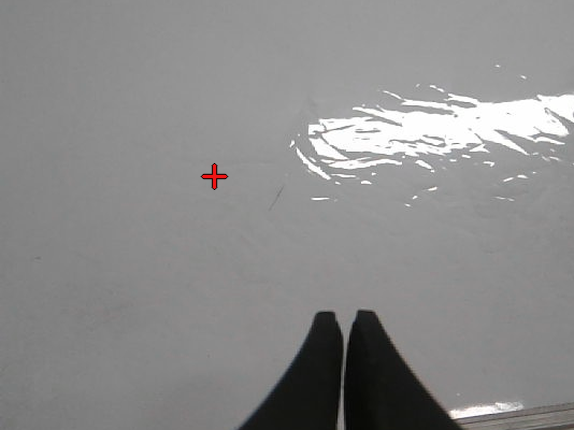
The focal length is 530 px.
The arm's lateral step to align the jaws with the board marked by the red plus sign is 3in to the left.
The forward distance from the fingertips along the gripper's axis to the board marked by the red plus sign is 7in.
